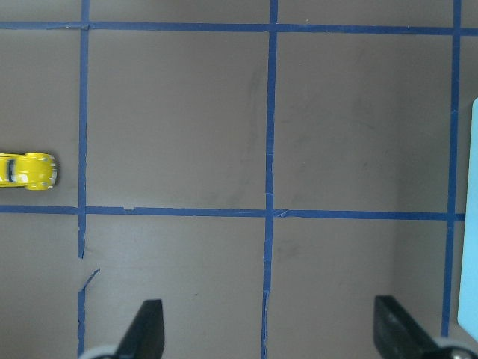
gripper move toward the yellow beetle car at (30, 171): Left 273 mm / up 37 mm / forward 275 mm.
